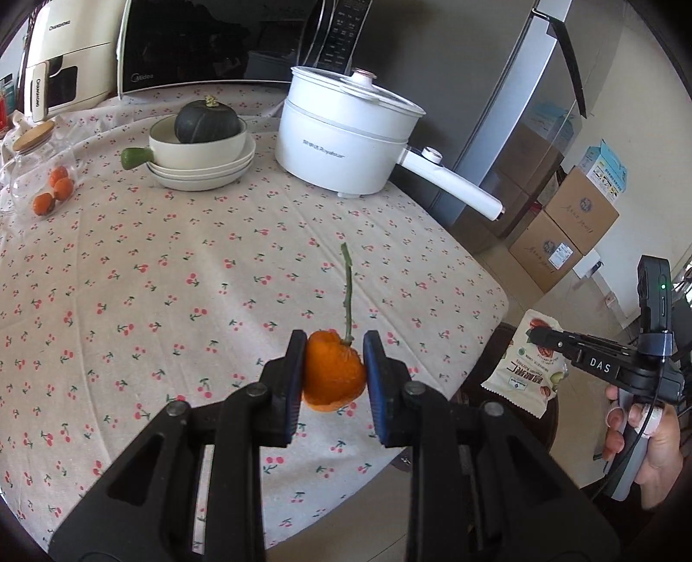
**Question:** Relative to the camera, is the point at (511, 205) nearer than the point at (371, 219)? Return a boolean.
**Answer:** False

**Question:** Checking: how far is the point at (206, 438) from my camera right now? In centimetres, please. Tell me briefly.
**Answer:** 6.3 cm.

**Question:** Which one's further back, the point at (419, 430) or the point at (331, 130)? Tell me briefly.
**Answer:** The farther one is the point at (331, 130).

**Question:** So how far away from us is the point at (239, 252) in this picture? In centimetres, please. Tell me briefly.
**Answer:** Estimated at 28.1 cm.

**Question:** Find the distance between the point at (428, 114) and the camera. In centimetres, please. Tell me briefly.
**Answer:** Its depth is about 51.3 cm.

